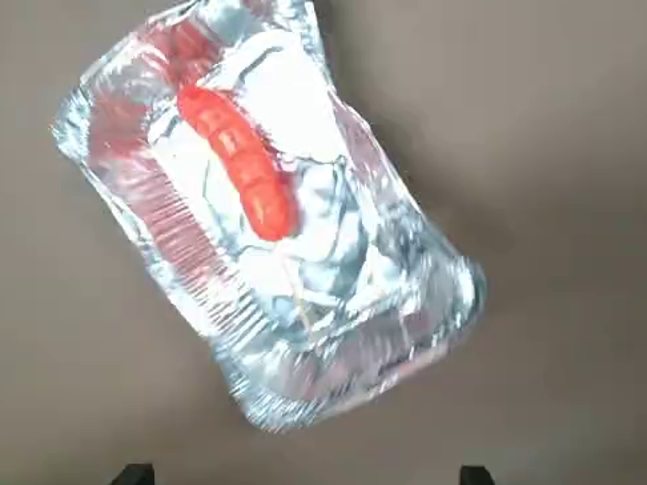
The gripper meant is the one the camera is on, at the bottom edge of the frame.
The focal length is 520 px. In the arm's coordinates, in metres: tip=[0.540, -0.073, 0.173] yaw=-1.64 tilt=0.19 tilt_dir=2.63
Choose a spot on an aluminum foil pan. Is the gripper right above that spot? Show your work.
Aluminum foil pan: pixel (349, 300)
Spot straight below the gripper: (352, 305)
Error right in the image ~ -0.002 m
Error up in the image ~ 0.003 m
Image right, in the arm's axes = (cos(yaw), sin(yaw)) = (cos(-1.64), sin(-1.64)) = (-0.069, -0.998)
Image up, in the arm's axes = (-sin(yaw), cos(yaw)) = (0.998, -0.069)
Move = error right * image right + error up * image up = -0.002 * (-0.069, -0.998) + 0.003 * (0.998, -0.069) = (0.003, 0.002) m
Goal = tip + move = (0.540, -0.073) + (0.003, 0.002) = (0.543, -0.071) m
Length of the move = sqrt(0.003**2 + 0.002**2) = 0.004 m
Lined up (within 0.02 m)? 0.004 < 0.02, so yes
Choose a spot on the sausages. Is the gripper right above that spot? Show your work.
Sausages: pixel (236, 160)
Spot straight below the gripper: (352, 305)
Error right in the image ~ -0.067 m
Error up in the image ~ 0.088 m
Image right, in the arm's axes = (cos(yaw), sin(yaw)) = (cos(-1.64), sin(-1.64)) = (-0.069, -0.998)
Image up, in the arm's axes = (-sin(yaw), cos(yaw)) = (0.998, -0.069)
Move = error right * image right + error up * image up = -0.067 * (-0.069, -0.998) + 0.088 * (0.998, -0.069) = (0.092, 0.061) m
Goal = tip + move = (0.540, -0.073) + (0.092, 0.061) = (0.632, -0.012) m
Length of the move = sqrt(0.092**2 + 0.061**2) = 0.110 m
Lined up (within 0.02 m)? 0.110 >= 0.02, so no
